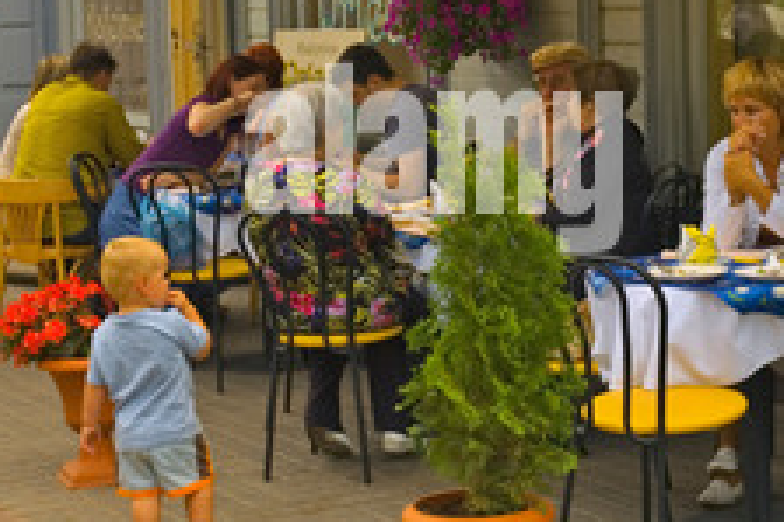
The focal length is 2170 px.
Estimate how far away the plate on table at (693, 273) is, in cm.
643.6
